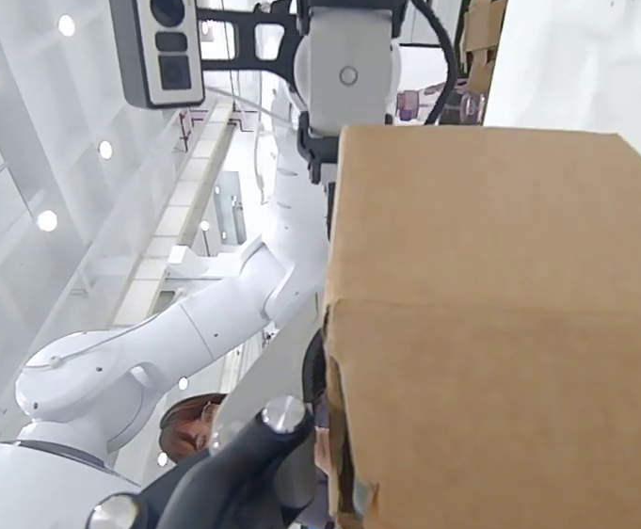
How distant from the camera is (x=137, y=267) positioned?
243.64 inches

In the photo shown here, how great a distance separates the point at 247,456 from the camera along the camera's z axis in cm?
7.7

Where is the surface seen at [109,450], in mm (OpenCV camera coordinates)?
(-247, 217, 520)

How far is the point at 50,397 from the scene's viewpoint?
1.595ft

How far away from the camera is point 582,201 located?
0.100 m

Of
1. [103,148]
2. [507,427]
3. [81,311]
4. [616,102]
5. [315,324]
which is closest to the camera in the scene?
[507,427]

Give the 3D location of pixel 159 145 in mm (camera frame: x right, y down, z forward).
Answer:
(-2525, -1826, 7228)

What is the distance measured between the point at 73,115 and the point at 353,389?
6.598 m

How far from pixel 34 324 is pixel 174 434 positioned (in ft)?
15.854

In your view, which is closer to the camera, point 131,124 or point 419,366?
point 419,366

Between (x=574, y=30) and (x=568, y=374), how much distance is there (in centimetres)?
37.4

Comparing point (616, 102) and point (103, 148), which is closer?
point (616, 102)

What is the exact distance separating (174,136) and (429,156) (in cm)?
799.0

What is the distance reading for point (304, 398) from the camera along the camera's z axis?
0.090 meters

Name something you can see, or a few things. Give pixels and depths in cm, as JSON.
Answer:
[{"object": "carton", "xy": [565, 376], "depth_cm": 6.6}]

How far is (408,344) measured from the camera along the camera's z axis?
0.070 metres

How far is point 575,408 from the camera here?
63 mm

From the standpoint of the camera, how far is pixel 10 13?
4784mm
